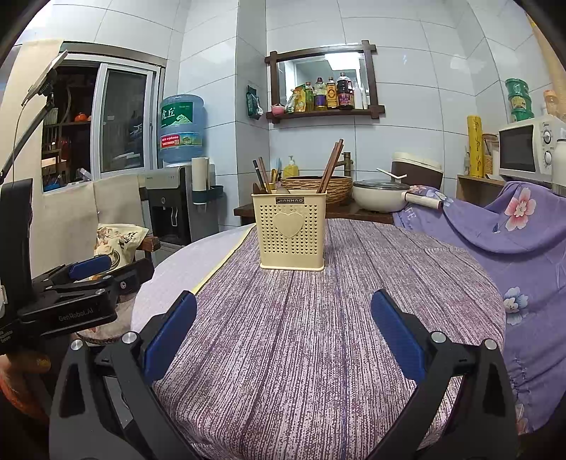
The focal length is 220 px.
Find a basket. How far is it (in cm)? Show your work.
Pixel: (289, 221)
Endpoints: (257, 228), (324, 230)
Apparent size = sqrt((324 - 257)^2 + (230 - 228)^2) = 67 px
Physical size ≈ 13.1 cm
Distance = focal length * physical size / apparent size = 220 * 13.1 / 67 = 43.0 cm
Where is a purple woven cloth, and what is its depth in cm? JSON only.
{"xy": [283, 366], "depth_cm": 20.5}
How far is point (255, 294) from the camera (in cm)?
35.5
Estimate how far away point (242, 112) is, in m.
1.11
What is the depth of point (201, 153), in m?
1.14
